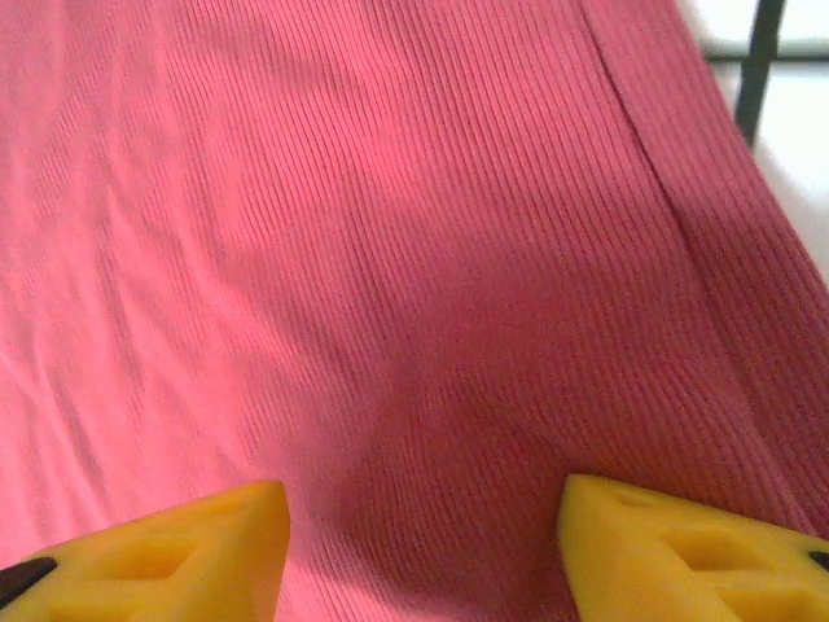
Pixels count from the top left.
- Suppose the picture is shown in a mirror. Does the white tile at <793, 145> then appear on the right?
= no
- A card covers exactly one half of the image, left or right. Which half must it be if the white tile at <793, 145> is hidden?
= right
